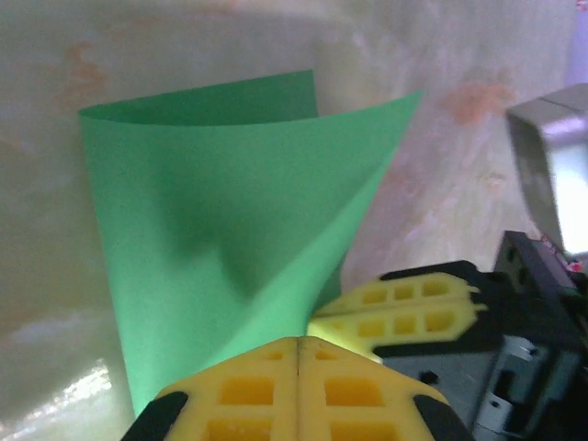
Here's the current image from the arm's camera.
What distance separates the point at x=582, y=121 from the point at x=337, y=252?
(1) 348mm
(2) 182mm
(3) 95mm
3
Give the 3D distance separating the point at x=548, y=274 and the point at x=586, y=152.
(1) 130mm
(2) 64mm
2
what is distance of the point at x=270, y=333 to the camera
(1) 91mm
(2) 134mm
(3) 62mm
2
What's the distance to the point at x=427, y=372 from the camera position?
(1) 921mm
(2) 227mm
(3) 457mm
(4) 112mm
4
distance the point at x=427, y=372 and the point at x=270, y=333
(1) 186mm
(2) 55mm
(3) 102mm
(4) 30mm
2
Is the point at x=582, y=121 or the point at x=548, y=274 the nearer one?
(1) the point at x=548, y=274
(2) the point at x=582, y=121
2
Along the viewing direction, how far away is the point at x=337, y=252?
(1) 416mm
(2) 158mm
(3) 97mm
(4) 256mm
2
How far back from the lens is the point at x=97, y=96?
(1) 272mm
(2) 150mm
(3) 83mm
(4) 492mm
3
